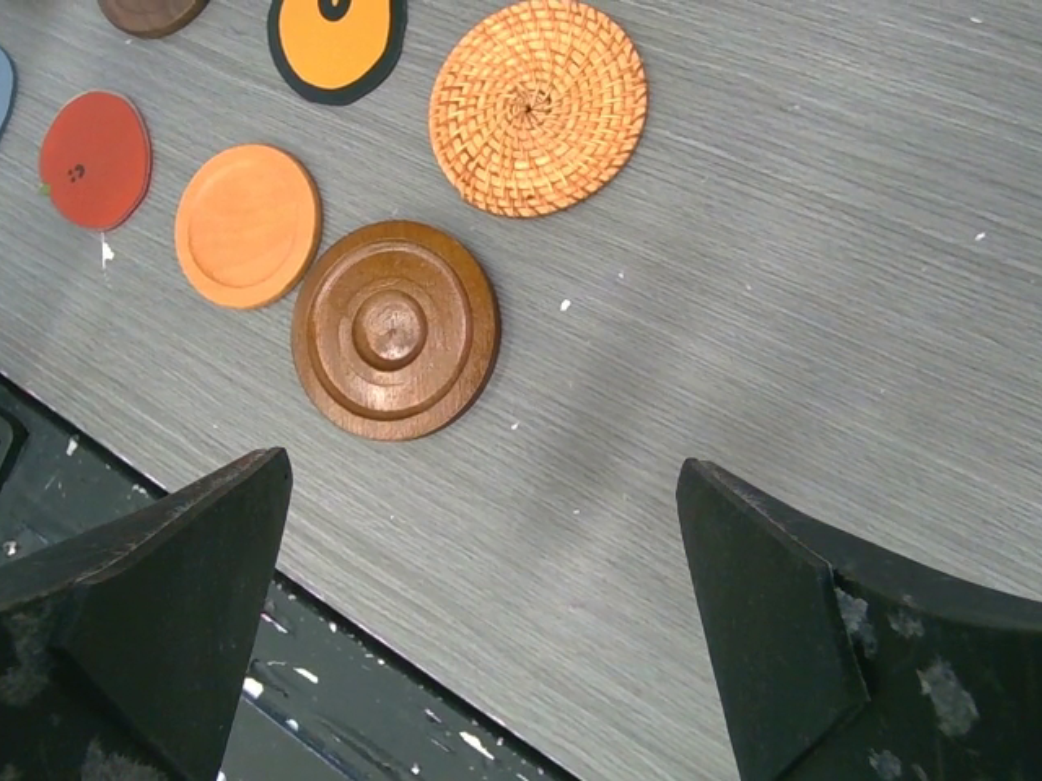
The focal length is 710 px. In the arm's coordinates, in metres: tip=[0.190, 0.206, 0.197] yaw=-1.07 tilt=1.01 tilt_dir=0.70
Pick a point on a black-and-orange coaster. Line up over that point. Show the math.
Black-and-orange coaster: pixel (336, 36)
Spot straight below the gripper: (605, 466)
Gap right in the picture ~ -0.139 m
Gap up in the picture ~ 0.228 m
Picture right, in the arm's axes = (cos(yaw), sin(yaw)) = (cos(-1.07), sin(-1.07)) = (0.480, -0.877)
Picture up, in the arm's axes = (-sin(yaw), cos(yaw)) = (0.877, 0.480)
Move = gap right * picture right + gap up * picture up = -0.139 * (0.480, -0.877) + 0.228 * (0.877, 0.480) = (0.133, 0.231) m
Target = tip + move = (0.190, 0.206) + (0.133, 0.231) = (0.323, 0.437) m
Length of the move = sqrt(0.133**2 + 0.231**2) = 0.267 m
Lined up to begin with (within 0.02 m)? 0.267 >= 0.02, so no
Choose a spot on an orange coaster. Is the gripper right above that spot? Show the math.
Orange coaster: pixel (249, 212)
Spot straight below the gripper: (605, 466)
Gap right in the picture ~ -0.187 m
Gap up in the picture ~ 0.135 m
Picture right, in the arm's axes = (cos(yaw), sin(yaw)) = (cos(-1.07), sin(-1.07)) = (0.480, -0.877)
Picture up, in the arm's axes = (-sin(yaw), cos(yaw)) = (0.877, 0.480)
Move = gap right * picture right + gap up * picture up = -0.187 * (0.480, -0.877) + 0.135 * (0.877, 0.480) = (0.029, 0.229) m
Target = tip + move = (0.190, 0.206) + (0.029, 0.229) = (0.219, 0.435) m
Length of the move = sqrt(0.029**2 + 0.229**2) = 0.231 m
Lined up (within 0.02 m)? 0.231 >= 0.02, so no
